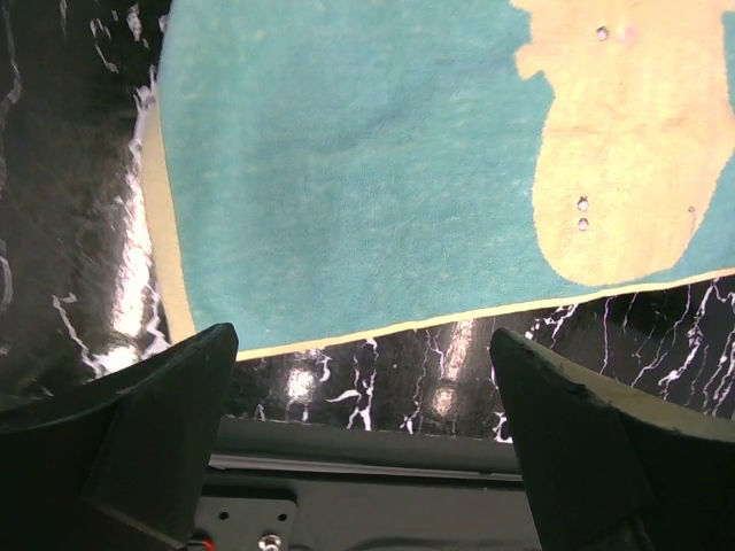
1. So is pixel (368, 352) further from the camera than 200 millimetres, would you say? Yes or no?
Yes.
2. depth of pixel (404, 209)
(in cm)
About 29.0 centimetres.
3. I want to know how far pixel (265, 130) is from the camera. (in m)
About 0.257 metres.
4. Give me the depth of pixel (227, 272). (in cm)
About 27.1 centimetres.
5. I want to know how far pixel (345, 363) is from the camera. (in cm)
About 30.7 centimetres.
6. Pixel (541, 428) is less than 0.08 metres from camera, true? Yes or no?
No.
